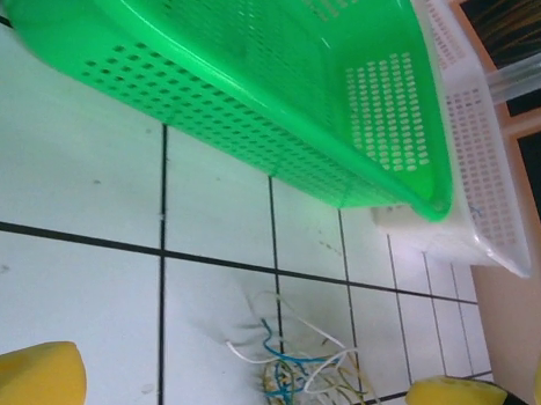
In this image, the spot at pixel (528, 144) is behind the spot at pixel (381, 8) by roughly 30.2 centimeters.
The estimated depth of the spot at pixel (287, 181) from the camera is 35.7 centimeters.
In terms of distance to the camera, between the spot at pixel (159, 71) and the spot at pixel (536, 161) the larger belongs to the spot at pixel (536, 161).
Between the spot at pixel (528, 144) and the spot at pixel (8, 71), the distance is 78.8 centimeters.
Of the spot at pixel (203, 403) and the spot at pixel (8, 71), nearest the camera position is the spot at pixel (8, 71).
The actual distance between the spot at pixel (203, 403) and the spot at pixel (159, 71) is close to 17.6 centimeters.
